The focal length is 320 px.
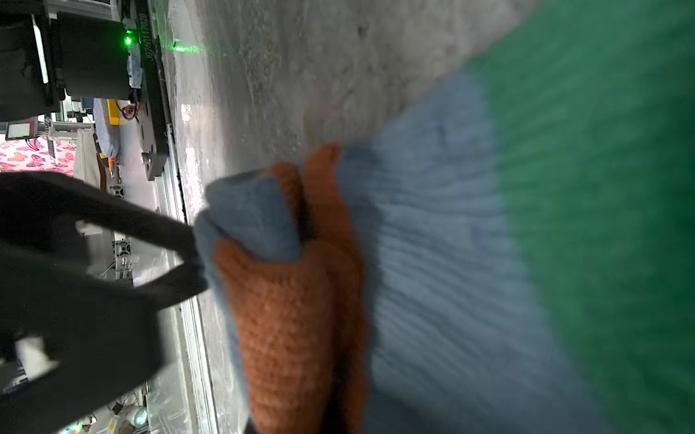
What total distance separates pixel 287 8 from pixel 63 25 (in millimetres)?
243

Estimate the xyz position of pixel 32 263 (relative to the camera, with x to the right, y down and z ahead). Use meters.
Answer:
(-0.055, 0.008, 0.047)

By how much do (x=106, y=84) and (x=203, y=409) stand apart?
262mm

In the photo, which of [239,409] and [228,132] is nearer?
[228,132]

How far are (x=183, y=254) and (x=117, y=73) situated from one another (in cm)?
23.5

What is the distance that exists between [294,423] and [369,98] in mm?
67

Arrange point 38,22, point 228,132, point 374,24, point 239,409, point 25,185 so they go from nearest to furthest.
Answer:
point 374,24 → point 25,185 → point 228,132 → point 239,409 → point 38,22

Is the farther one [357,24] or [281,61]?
[281,61]

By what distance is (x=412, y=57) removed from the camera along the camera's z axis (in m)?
0.064

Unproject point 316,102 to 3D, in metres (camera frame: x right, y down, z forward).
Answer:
(-0.009, -0.030, 0.088)

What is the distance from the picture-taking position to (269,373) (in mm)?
64

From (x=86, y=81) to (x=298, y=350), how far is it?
29.8 centimetres

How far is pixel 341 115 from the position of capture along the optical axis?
81 millimetres

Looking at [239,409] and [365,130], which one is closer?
[365,130]

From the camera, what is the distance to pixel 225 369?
0.176 meters

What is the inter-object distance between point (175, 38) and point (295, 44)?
0.511 feet

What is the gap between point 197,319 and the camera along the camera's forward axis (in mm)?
213

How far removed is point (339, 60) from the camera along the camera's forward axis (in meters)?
0.079

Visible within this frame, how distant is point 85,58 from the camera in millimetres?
223

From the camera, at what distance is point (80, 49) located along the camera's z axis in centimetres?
22.0

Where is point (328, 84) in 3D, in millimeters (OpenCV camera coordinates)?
(-6, -32, 83)

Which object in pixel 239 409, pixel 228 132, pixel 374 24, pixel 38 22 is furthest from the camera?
pixel 38 22

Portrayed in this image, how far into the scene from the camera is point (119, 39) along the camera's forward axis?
234 millimetres
